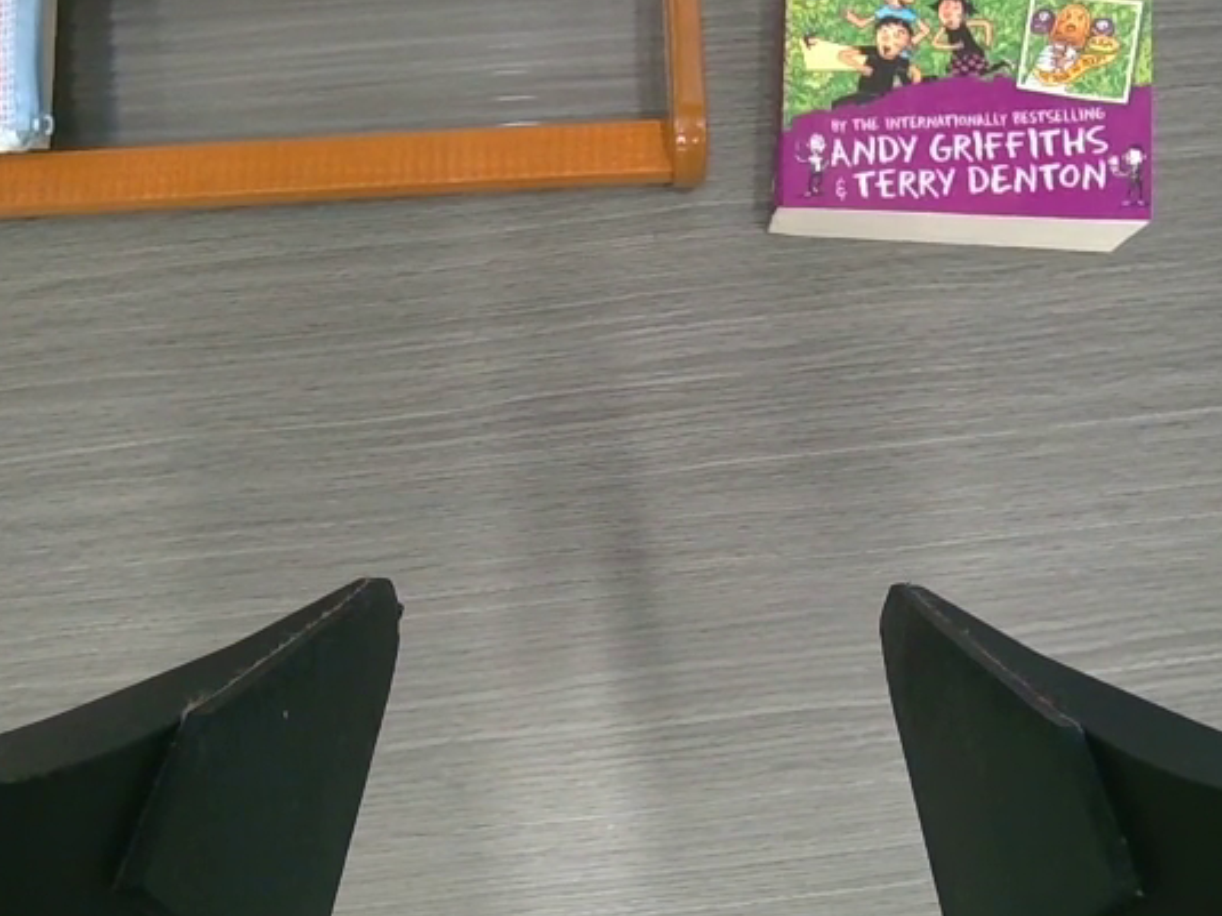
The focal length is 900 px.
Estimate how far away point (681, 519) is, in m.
0.321
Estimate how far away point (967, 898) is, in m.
0.110
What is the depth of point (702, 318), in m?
0.328
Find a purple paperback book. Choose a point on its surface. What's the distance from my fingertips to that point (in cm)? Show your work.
Where the fingertips would meet: pixel (633, 600), depth ≈ 14.9 cm
Purple paperback book: pixel (969, 83), depth ≈ 31.0 cm
Forward = object depth - fingertip depth = 31.0 - 14.9 = 16.1 cm
Right of the fingertips ≈ 11.5 cm
Down from the fingertips ≈ -16.1 cm
Straight-line distance = √(forward² + right² + down²) = √(16.1² + 11.5² + (-16.1)²) = 25.5 cm
